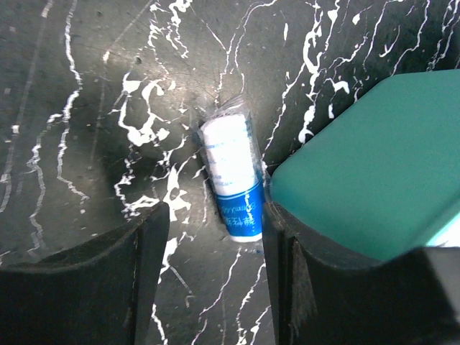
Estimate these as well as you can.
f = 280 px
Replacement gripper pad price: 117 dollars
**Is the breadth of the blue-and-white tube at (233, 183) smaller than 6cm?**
yes

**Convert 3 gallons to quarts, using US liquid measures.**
Three US gallons equal 12 quarts.

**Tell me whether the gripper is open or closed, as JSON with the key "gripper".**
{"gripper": "open"}

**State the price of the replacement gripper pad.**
The replacement gripper pad costs 117 dollars.

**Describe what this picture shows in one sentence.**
Two black gripper fingers are near a small, clear-wrapped white and blue item lying on a dark surface with pale veins, beside a green object.

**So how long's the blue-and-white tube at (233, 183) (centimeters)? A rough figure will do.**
9

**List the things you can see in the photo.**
I can see a small white and blue item in clear wrapping, part of a green object, a dark marbled surface and two black gripper fingers.

